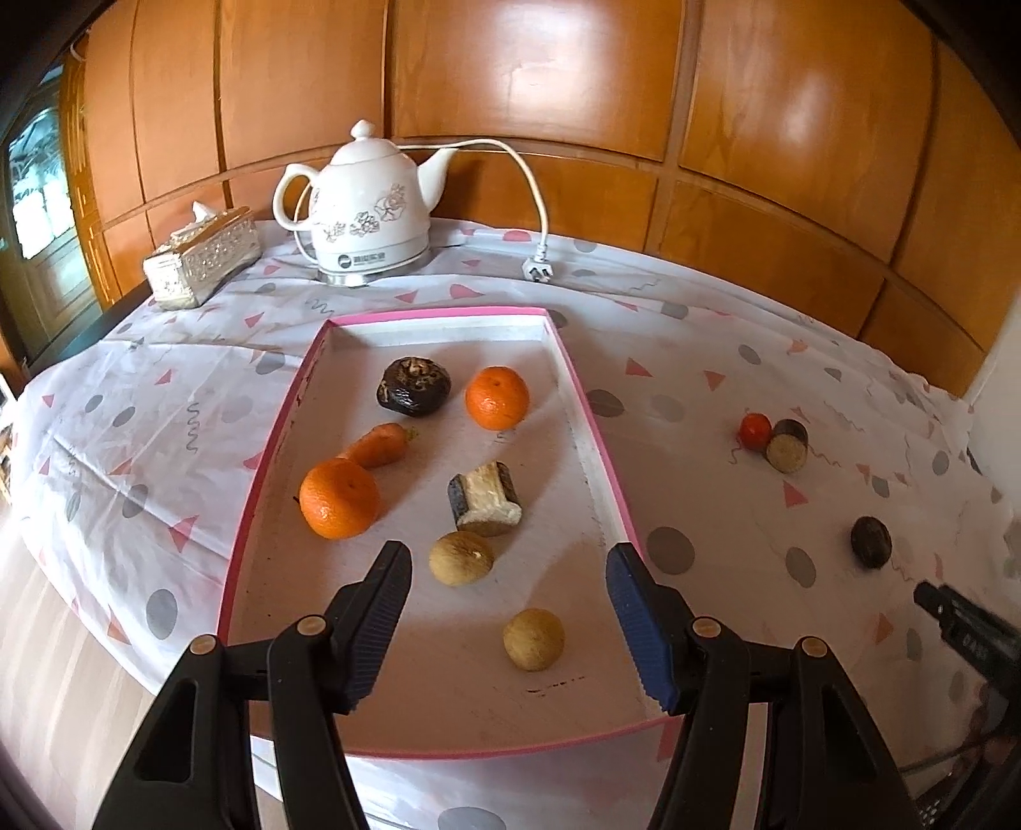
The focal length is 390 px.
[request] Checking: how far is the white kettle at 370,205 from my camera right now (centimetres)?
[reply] About 34.6 cm
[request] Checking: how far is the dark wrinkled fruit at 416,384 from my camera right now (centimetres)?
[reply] About 24.4 cm
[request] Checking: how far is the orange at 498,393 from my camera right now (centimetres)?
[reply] About 22.9 cm
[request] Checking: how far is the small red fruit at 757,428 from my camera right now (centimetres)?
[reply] About 25.7 cm
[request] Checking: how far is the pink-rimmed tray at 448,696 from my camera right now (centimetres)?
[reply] About 14.2 cm
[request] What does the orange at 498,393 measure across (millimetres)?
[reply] About 38 mm
